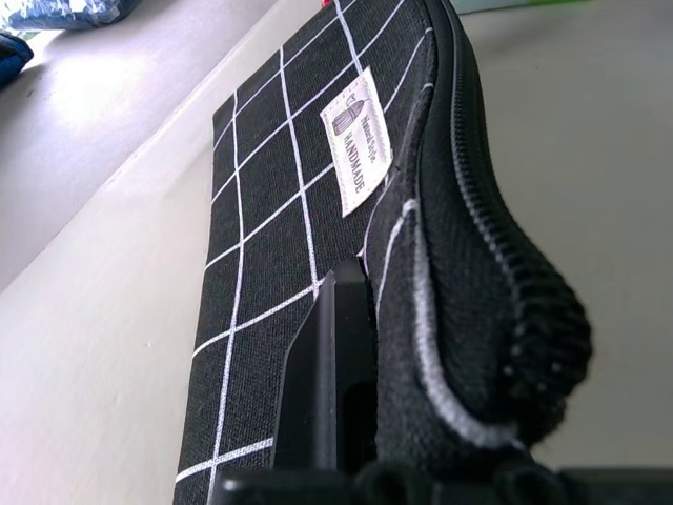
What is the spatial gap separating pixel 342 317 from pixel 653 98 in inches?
5.90

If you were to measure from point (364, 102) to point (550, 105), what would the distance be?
0.072 meters

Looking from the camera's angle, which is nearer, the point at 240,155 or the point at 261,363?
the point at 261,363

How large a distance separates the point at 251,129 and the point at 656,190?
166 millimetres

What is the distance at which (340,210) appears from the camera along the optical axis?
0.135 meters

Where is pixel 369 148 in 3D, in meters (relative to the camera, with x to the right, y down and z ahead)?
(0.010, -0.033, 0.131)

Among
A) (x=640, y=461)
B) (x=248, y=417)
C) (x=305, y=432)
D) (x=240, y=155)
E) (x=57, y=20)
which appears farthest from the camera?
(x=57, y=20)

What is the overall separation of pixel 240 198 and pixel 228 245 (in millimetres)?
24

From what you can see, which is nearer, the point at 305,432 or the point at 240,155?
the point at 305,432

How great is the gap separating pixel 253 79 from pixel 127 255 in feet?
0.377

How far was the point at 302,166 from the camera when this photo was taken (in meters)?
0.160

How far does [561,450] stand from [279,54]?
0.208 metres

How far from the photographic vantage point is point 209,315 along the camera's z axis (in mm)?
156

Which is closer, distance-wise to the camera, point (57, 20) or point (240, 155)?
point (240, 155)

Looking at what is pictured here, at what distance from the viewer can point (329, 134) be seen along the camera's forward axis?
15.5 centimetres

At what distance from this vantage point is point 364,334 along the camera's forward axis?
0.066 meters

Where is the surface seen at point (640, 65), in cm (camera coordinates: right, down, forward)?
(11.6, -7.2, 15.7)

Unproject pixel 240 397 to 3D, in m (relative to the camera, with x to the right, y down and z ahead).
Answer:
(-0.030, 0.043, 0.125)

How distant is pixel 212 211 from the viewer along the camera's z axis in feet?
0.635

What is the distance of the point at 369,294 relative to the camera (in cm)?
7.2

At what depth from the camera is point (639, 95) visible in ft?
0.487

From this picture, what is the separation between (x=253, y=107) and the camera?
212 millimetres

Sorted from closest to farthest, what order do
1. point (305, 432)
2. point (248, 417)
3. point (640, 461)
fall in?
point (305, 432) < point (640, 461) < point (248, 417)
